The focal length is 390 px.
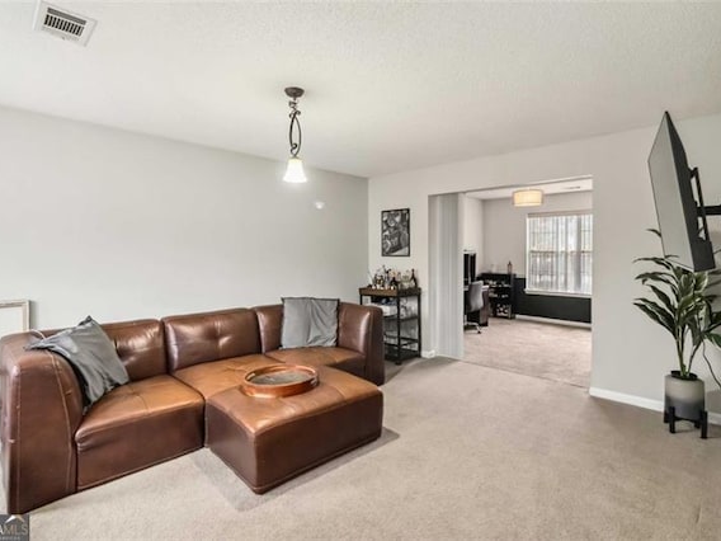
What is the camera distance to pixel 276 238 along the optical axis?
14.7 feet

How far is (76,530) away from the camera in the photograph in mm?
1902

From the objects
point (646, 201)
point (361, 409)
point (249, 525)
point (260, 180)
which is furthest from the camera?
point (260, 180)

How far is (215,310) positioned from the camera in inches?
156

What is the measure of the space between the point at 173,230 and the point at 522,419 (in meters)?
3.54

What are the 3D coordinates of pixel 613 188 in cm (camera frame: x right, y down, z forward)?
(231, -75, 355)

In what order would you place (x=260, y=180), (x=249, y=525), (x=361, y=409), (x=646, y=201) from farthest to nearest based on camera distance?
(x=260, y=180) → (x=646, y=201) → (x=361, y=409) → (x=249, y=525)

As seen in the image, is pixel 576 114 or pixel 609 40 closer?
pixel 609 40

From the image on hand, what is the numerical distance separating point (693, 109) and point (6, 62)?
15.2 ft

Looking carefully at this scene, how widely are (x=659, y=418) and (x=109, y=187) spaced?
4.99m

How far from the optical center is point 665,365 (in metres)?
3.34

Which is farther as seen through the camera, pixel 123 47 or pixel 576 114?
pixel 576 114

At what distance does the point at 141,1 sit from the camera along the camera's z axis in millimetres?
1684

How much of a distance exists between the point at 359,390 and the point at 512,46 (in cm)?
228

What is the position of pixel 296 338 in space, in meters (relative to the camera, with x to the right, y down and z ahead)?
(-0.64, 0.68, 3.88)

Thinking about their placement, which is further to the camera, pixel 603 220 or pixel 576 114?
pixel 603 220

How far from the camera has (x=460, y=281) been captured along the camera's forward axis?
5.25 meters

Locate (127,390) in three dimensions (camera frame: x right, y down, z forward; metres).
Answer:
(-1.62, 0.83, 2.68)

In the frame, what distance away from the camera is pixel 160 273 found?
11.9 ft

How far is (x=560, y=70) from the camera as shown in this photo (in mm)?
2325

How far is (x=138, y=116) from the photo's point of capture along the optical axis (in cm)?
304

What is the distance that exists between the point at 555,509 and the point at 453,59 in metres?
2.50

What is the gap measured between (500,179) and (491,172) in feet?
0.49
